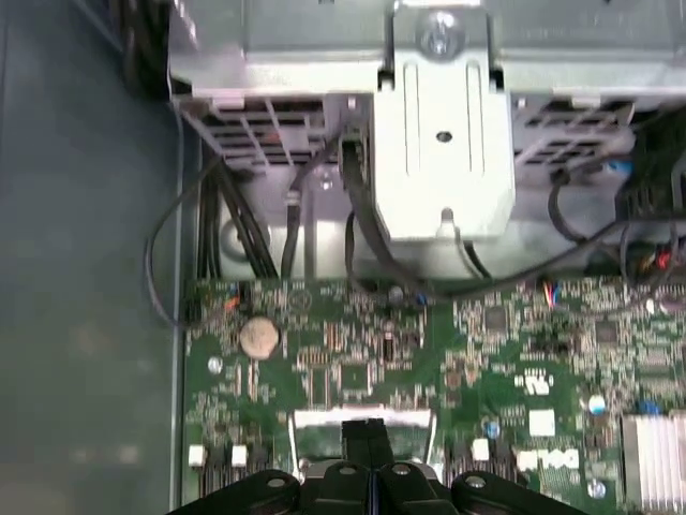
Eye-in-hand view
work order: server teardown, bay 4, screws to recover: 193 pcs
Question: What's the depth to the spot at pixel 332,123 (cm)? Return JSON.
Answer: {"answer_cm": 17.9}

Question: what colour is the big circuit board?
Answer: the circuit board is green.

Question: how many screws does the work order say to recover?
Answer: it says to recover 193 pcs.

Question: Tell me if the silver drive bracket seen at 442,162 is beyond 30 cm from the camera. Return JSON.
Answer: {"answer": false}

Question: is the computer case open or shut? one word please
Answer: open

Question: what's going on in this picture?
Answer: a black gripper is reaching over the circuit board inside an opened-up computer or server, with cables and a metal bracket behind it.

